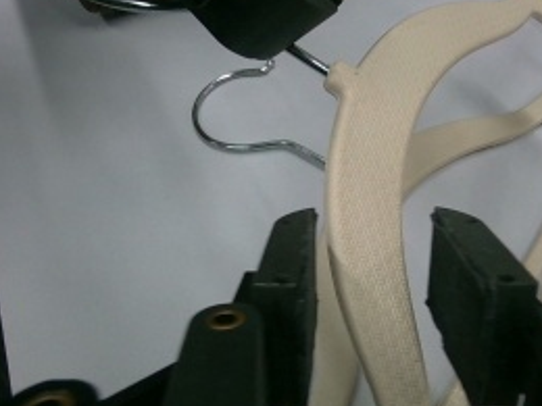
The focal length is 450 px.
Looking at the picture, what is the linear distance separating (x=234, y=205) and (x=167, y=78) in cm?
8.0

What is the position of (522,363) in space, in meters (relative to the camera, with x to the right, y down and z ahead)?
(0.041, 0.026, 0.068)

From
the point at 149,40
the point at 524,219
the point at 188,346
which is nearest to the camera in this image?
the point at 188,346

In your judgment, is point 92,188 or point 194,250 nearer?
point 194,250

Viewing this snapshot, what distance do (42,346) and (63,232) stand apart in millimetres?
42

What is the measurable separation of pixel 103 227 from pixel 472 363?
137mm

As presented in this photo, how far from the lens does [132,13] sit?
247mm

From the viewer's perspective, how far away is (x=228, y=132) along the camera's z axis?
0.190 metres

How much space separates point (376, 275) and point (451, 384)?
0.054 meters

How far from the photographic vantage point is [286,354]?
0.239ft

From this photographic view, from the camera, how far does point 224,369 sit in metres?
0.058

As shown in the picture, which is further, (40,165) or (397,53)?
(40,165)

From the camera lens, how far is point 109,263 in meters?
0.162

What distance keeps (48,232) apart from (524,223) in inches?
6.63

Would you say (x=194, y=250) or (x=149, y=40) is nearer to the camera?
(x=194, y=250)

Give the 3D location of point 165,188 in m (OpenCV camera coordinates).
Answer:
(-0.039, -0.005, 0.178)

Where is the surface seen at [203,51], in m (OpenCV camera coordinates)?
(-0.031, -0.072, 0.222)

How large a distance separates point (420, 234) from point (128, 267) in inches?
3.93

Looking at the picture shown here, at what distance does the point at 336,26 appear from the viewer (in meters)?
0.221

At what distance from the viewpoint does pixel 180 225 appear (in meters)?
0.167

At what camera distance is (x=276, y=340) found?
0.237ft

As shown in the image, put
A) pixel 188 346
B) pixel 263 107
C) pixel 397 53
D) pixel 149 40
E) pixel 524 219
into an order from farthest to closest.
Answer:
pixel 149 40 → pixel 263 107 → pixel 524 219 → pixel 397 53 → pixel 188 346

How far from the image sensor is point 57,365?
14.4 cm
